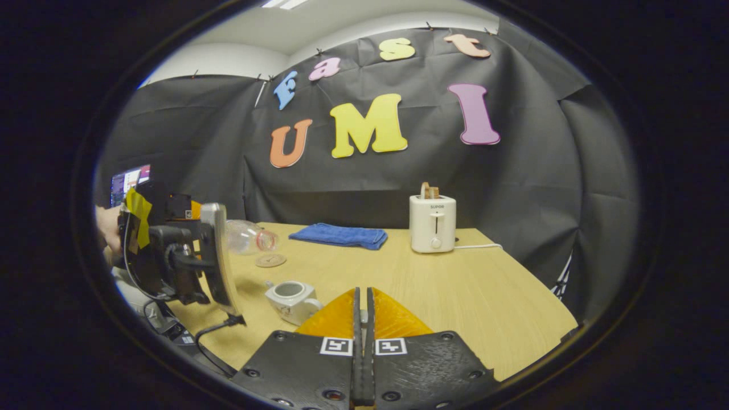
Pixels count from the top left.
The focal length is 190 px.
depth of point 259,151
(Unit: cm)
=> About 102.2 centimetres.
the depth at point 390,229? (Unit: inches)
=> Around 29.8 inches.
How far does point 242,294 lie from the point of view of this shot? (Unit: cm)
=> About 25.8 centimetres from the camera.
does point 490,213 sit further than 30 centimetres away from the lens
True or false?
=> True.
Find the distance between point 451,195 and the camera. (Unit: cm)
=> Looks like 62.9 centimetres.
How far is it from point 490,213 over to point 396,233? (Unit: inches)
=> I get 15.3 inches.
